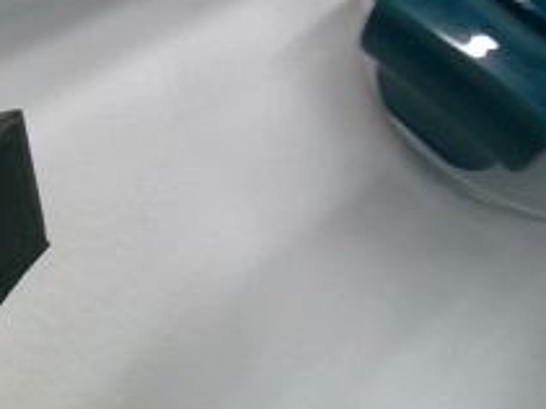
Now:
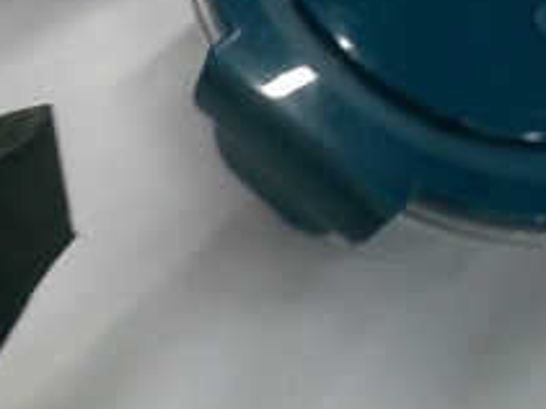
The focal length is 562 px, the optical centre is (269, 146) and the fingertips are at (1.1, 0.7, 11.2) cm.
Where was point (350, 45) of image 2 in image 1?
out of view
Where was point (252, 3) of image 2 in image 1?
out of view
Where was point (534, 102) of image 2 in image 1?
out of view
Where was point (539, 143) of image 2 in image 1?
out of view
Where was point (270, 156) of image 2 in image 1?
[433, 90]
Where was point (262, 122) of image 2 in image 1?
[426, 55]
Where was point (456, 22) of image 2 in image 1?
out of view
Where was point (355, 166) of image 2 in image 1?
[519, 90]
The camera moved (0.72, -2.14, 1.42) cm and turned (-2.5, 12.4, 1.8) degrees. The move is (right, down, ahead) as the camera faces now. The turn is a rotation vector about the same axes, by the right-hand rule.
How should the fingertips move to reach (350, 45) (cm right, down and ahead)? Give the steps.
In image 1: out of view, so can't triangulate
Depth ≈ 12.2 cm
Right of the camera = (x - centre x) * depth / focal length = (350 - 269) * 12.2 / 562 = 1.8 cm
Down from the camera = (y - centre y) * depth / focal length = (45 - 146) * 12.2 / 562 = -2.2 cm
From the fingertips = (right, down, depth) - fingertips = (1.8, -2.2, 12.2) - (1.1, 0.7, 11.2) = (0.7, -2.9, 1.0) cm
Is that point where the fingertips would close? no
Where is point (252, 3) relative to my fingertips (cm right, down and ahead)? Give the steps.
In image 1: out of view, so can't triangulate
Depth ≈ 12.4 cm
Right of the camera = (x - centre x) * depth / focal length = (252 - 269) * 12.4 / 562 = -0.4 cm
Down from the camera = (y - centre y) * depth / focal length = (3 - 146) * 12.4 / 562 = -3.2 cm
From the fingertips = (right, down, depth) - fingertips = (-0.4, -3.2, 12.4) - (1.1, 0.7, 11.2) = (-1.5, -3.9, 1.2) cm
Is that point where the fingertips would close? no
